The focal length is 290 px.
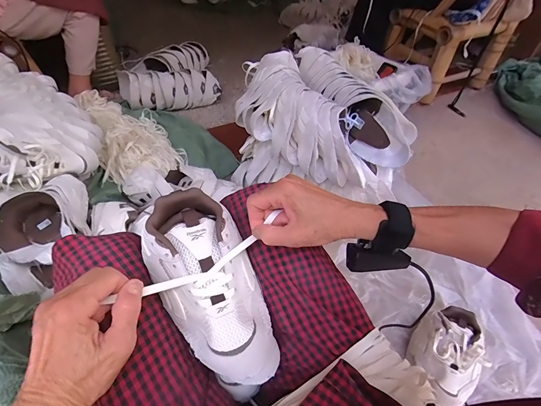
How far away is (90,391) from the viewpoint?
0.232 metres

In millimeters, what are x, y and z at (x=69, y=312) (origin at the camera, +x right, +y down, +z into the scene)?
(-159, 86, 233)

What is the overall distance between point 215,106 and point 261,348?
113.7cm

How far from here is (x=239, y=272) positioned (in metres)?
0.341

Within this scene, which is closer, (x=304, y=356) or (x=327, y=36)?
(x=304, y=356)

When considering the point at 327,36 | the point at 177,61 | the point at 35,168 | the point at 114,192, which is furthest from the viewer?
the point at 327,36

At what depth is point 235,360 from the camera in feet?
0.981

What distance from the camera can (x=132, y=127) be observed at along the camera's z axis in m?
1.051

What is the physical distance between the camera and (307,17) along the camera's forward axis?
1754mm

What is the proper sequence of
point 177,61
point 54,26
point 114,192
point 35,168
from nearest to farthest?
point 35,168 < point 114,192 < point 54,26 < point 177,61

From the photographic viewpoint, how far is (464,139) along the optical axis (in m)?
1.263

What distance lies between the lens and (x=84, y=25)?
3.465ft

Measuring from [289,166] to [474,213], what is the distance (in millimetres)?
493

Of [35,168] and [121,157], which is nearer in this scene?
[35,168]

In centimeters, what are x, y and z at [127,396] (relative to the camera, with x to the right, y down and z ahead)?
(-13.7, 18.6, 28.3)

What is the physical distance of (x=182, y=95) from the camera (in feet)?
3.828

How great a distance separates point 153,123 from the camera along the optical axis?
112.0 cm

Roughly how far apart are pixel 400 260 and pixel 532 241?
120 millimetres

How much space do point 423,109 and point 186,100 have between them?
105.2cm

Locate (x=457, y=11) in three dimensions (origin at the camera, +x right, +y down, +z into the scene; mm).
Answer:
(684, -697, 1073)

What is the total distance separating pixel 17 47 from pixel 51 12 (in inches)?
6.54

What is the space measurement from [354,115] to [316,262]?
0.533 m

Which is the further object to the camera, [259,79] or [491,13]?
[491,13]
